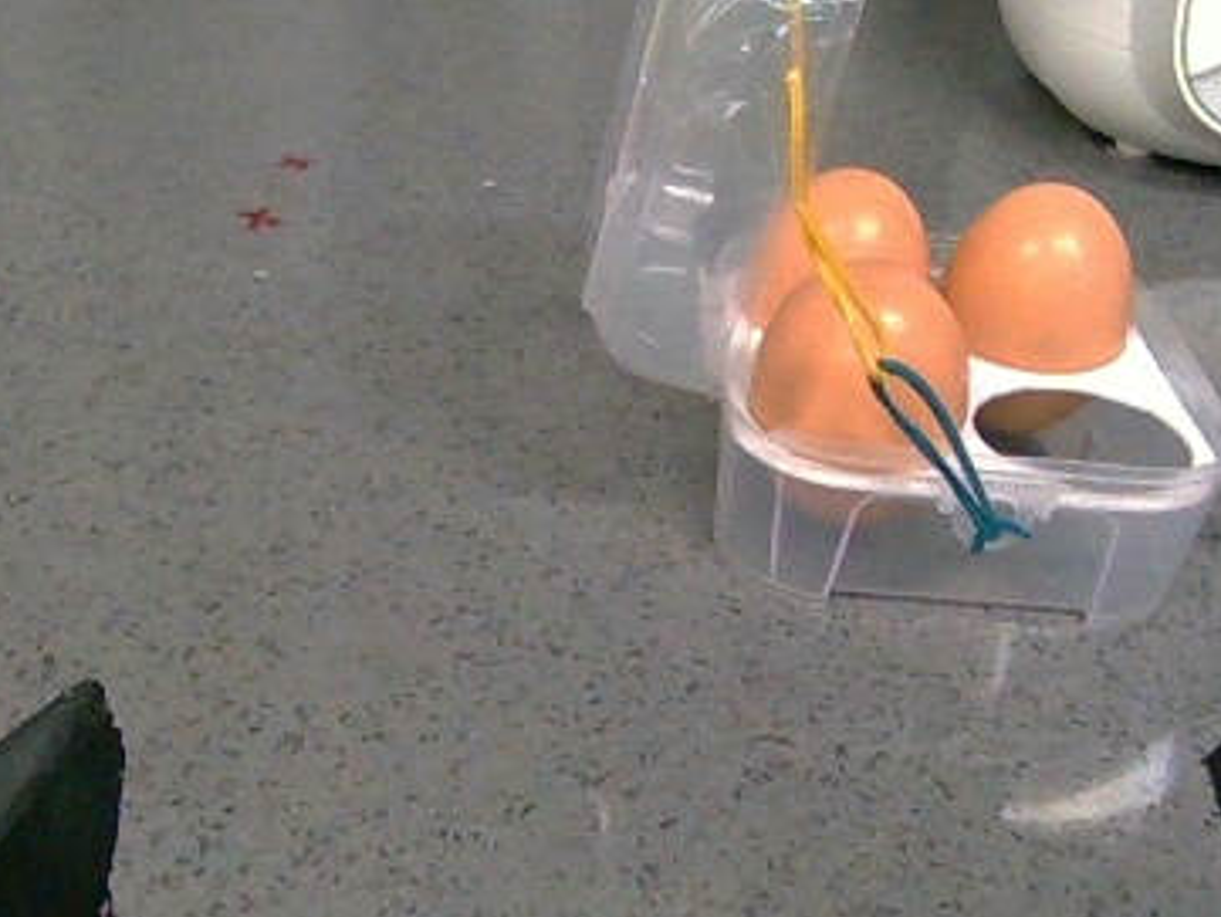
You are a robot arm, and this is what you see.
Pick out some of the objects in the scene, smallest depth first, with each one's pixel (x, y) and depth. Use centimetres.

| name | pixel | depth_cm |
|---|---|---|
| brown egg | [810, 387] | 25.7 |
| brown egg | [1040, 282] | 28.9 |
| brown egg | [864, 214] | 29.1 |

